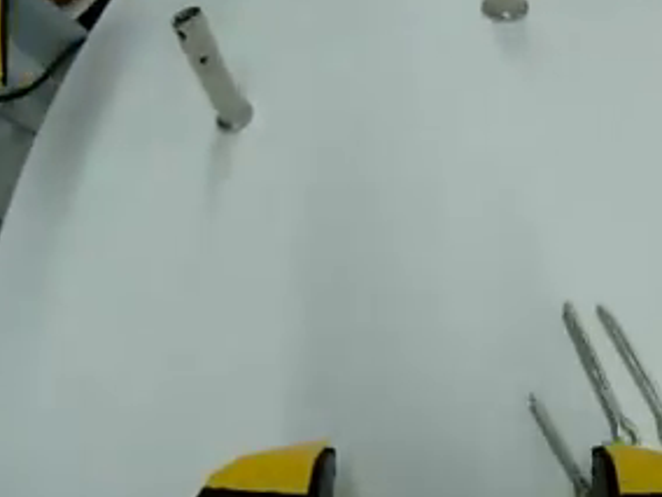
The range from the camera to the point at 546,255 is 159 millimetres.
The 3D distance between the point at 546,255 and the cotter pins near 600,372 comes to 46 millimetres.
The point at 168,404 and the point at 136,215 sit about 92 millimetres from each other.
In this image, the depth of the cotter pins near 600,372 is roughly 133 millimetres.
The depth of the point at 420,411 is 145 millimetres.
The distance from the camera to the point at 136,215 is 219 millimetres.
